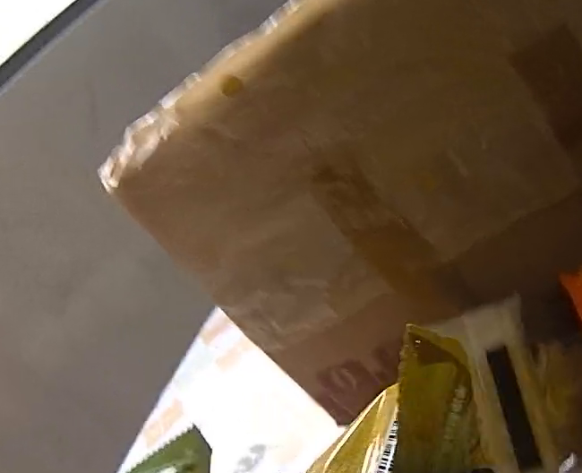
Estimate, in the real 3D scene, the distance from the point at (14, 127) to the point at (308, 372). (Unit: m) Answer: Approx. 1.02 metres.
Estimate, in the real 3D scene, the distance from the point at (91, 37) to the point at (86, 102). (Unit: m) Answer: Approx. 0.13 metres.
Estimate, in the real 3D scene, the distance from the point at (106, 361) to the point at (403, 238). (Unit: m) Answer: Approx. 1.07 metres.
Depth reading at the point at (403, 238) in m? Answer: Approx. 0.32 metres.
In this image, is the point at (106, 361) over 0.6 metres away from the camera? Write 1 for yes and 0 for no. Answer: 1
